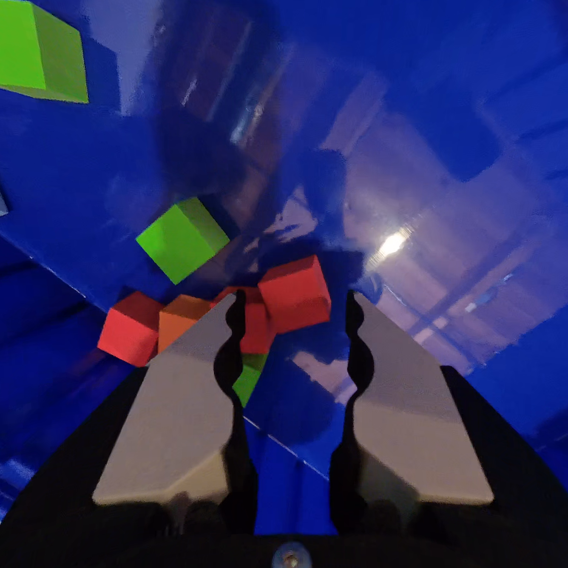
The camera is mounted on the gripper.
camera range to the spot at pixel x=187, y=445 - 68 millimetres
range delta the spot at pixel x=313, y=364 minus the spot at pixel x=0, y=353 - 50 millimetres
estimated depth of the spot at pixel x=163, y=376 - 87 millimetres
